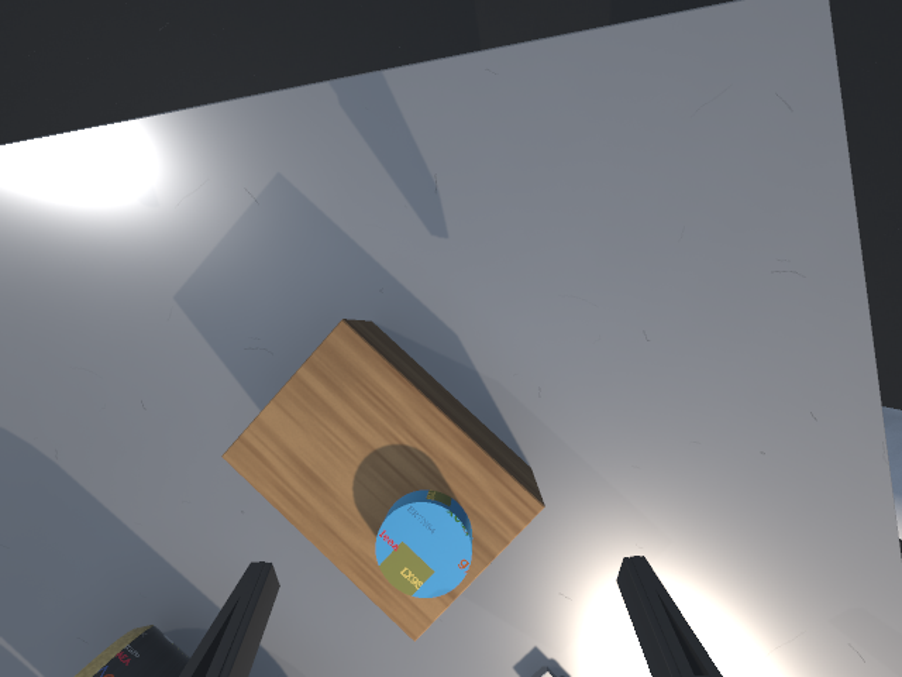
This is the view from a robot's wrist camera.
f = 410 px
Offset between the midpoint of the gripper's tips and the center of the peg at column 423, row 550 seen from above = 1.2cm
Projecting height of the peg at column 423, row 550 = 1.0cm
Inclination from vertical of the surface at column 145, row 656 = 12 deg
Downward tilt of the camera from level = 86 deg
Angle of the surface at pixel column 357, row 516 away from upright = 90 deg
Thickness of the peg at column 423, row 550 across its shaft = 3.1cm
